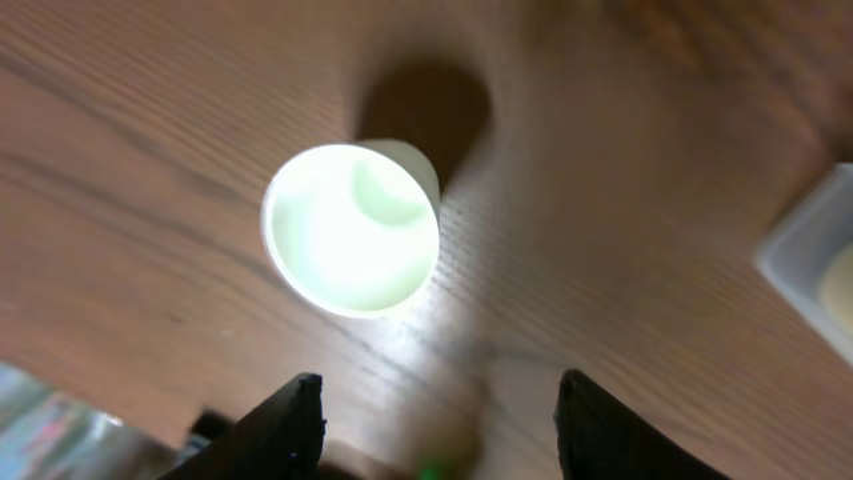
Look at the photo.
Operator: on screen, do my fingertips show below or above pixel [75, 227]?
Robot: below
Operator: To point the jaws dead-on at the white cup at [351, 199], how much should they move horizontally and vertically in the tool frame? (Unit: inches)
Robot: left by 1.9 inches, down by 0.9 inches
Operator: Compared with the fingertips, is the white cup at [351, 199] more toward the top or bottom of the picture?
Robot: top
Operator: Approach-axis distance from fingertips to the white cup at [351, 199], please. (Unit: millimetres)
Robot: about 181 millimetres
